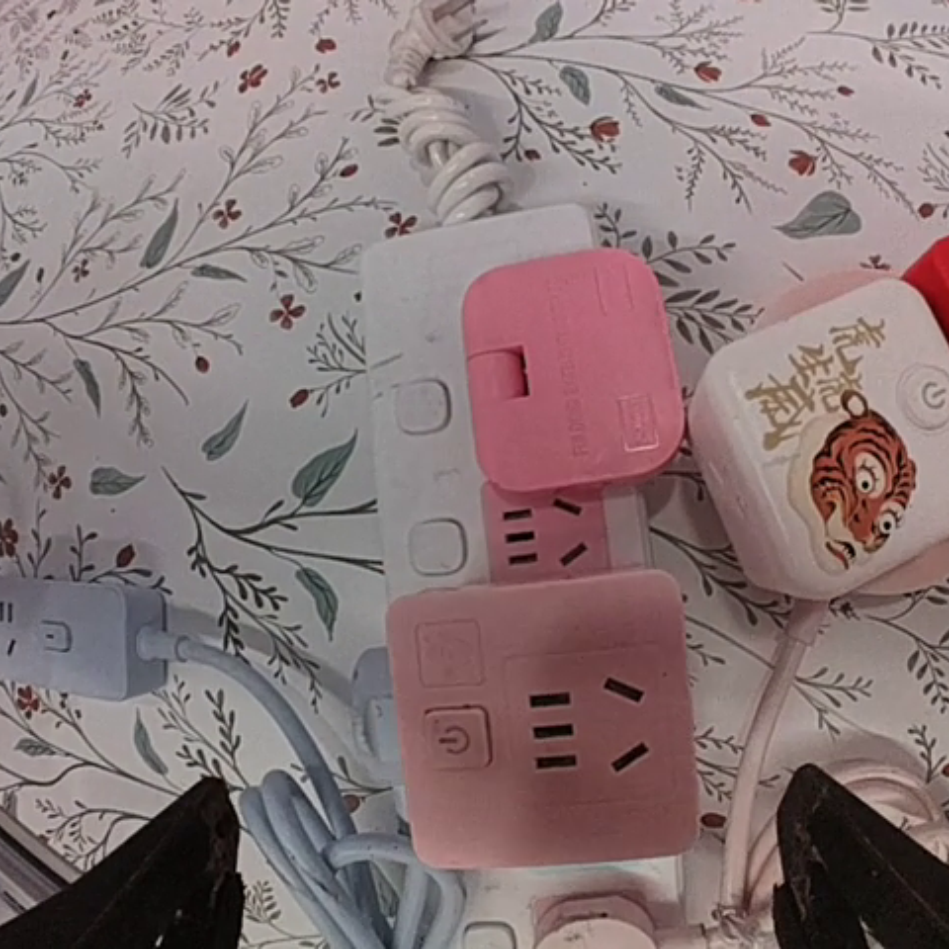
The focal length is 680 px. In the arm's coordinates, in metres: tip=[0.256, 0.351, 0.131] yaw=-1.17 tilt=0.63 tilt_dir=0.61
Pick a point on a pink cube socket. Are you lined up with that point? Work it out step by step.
Pink cube socket: at (546, 722)
Going straight down, the gripper lands at: (530, 769)
Error right in the image ~ 0.004 m
Error up in the image ~ 0.009 m
Image right, in the arm's axes = (cos(yaw), sin(yaw)) = (cos(-1.17), sin(-1.17)) = (0.390, -0.921)
Image up, in the arm's axes = (-sin(yaw), cos(yaw)) = (0.921, 0.390)
Move = error right * image right + error up * image up = 0.004 * (0.390, -0.921) + 0.009 * (0.921, 0.390) = (0.010, 0.000) m
Goal = tip + move = (0.256, 0.351) + (0.010, 0.000) = (0.266, 0.351) m
Length of the move = sqrt(0.010**2 + 0.000**2) = 0.010 m
Lined up (within 0.02 m)? 0.010 < 0.02, so yes
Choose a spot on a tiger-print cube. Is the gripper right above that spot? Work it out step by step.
Tiger-print cube: at (847, 435)
Going straight down, the gripper lands at: (530, 769)
Error right in the image ~ 0.066 m
Error up in the image ~ 0.062 m
Image right, in the arm's axes = (cos(yaw), sin(yaw)) = (cos(-1.17), sin(-1.17)) = (0.390, -0.921)
Image up, in the arm's axes = (-sin(yaw), cos(yaw)) = (0.921, 0.390)
Move = error right * image right + error up * image up = 0.066 * (0.390, -0.921) + 0.062 * (0.921, 0.390) = (0.083, -0.037) m
Goal = tip + move = (0.256, 0.351) + (0.083, -0.037) = (0.339, 0.314) m
Length of the move = sqrt(0.083**2 + (-0.037)**2) = 0.091 m
Lined up (within 0.02 m)? 0.091 >= 0.02, so no
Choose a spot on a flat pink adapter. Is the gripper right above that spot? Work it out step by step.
Flat pink adapter: at (566, 376)
Going straight down, the gripper lands at: (530, 769)
Error right in the image ~ 0.008 m
Error up in the image ~ 0.090 m
Image right, in the arm's axes = (cos(yaw), sin(yaw)) = (cos(-1.17), sin(-1.17)) = (0.390, -0.921)
Image up, in the arm's axes = (-sin(yaw), cos(yaw)) = (0.921, 0.390)
Move = error right * image right + error up * image up = 0.008 * (0.390, -0.921) + 0.090 * (0.921, 0.390) = (0.086, 0.028) m
Goal = tip + move = (0.256, 0.351) + (0.086, 0.028) = (0.342, 0.379) m
Length of the move = sqrt(0.086**2 + 0.028**2) = 0.090 m
Lined up (within 0.02 m)? 0.090 >= 0.02, so no
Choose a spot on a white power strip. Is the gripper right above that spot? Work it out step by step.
White power strip: at (418, 317)
Going straight down, the gripper lands at: (530, 769)
Error right in the image ~ -0.038 m
Error up in the image ~ 0.118 m
Image right, in the arm's axes = (cos(yaw), sin(yaw)) = (cos(-1.17), sin(-1.17)) = (0.390, -0.921)
Image up, in the arm's axes = (-sin(yaw), cos(yaw)) = (0.921, 0.390)
Move = error right * image right + error up * image up = -0.038 * (0.390, -0.921) + 0.118 * (0.921, 0.390) = (0.094, 0.081) m
Goal = tip + move = (0.256, 0.351) + (0.094, 0.081) = (0.350, 0.432) m
Length of the move = sqrt(0.094**2 + 0.081**2) = 0.124 m
Lined up (within 0.02 m)? 0.124 >= 0.02, so no
